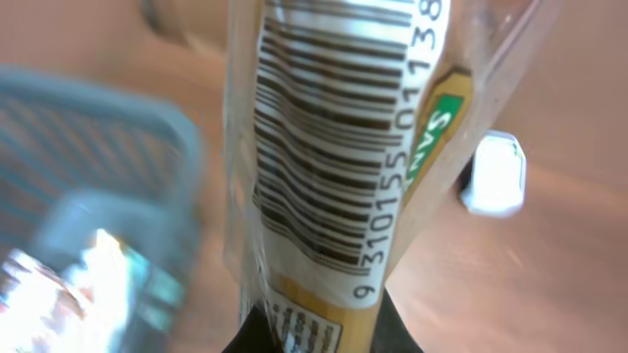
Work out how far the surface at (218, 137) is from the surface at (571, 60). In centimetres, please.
62.0 centimetres

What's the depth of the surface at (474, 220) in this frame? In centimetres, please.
62.9 centimetres

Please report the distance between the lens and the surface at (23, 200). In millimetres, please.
432 millimetres

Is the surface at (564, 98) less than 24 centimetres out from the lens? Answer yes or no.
No

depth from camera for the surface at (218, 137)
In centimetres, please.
63.2 centimetres

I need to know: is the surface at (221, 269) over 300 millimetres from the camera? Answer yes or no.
Yes

